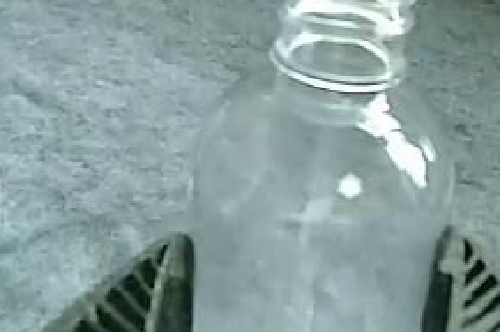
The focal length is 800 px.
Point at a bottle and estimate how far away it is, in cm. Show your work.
Position in the image: (320, 191)
Endpoints: (194, 240), (434, 258)
Apparent size = sqrt((434 - 194)^2 + (258 - 240)^2) = 241 px
Real size: about 3.7 cm
Distance from the camera = focal length * real size / apparent size = 800 * 3.7 / 241 = 12.3 cm
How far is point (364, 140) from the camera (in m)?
0.114
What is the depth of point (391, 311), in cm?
12.1
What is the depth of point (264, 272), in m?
0.118
